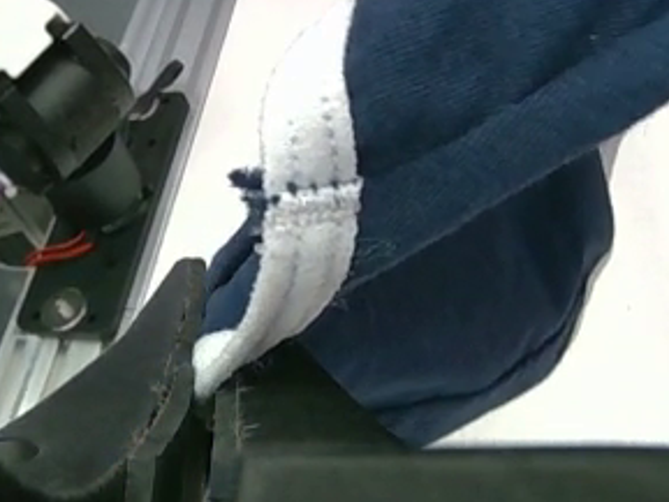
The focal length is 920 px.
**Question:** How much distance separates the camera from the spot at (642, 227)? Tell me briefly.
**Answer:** The spot at (642, 227) is at a depth of 52 centimeters.

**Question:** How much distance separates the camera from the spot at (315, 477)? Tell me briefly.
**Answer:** The spot at (315, 477) is at a depth of 3 centimeters.

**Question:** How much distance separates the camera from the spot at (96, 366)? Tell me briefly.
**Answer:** The spot at (96, 366) is at a depth of 10 centimeters.

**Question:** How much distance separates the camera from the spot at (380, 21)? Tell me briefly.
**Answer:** The spot at (380, 21) is at a depth of 9 centimeters.

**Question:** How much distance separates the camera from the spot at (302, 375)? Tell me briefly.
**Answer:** The spot at (302, 375) is at a depth of 9 centimeters.

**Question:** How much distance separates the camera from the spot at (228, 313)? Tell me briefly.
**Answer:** The spot at (228, 313) is at a depth of 11 centimeters.

